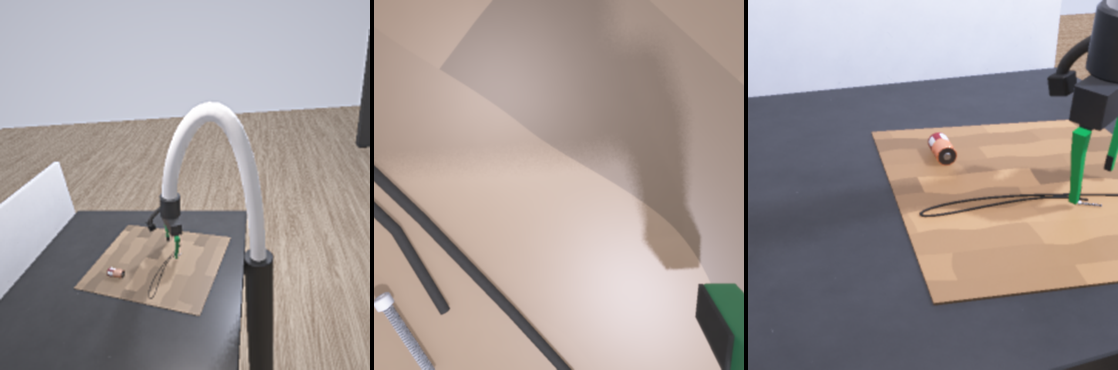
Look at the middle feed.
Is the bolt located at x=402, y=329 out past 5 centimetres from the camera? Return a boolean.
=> True
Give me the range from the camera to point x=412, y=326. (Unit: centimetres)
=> 11.5 centimetres.
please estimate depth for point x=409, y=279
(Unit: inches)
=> 4.4 inches.
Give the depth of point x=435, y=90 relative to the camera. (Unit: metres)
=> 0.102 metres.
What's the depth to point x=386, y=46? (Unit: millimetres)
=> 100 millimetres.
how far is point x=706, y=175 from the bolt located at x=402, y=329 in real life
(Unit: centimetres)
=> 8.9 centimetres.
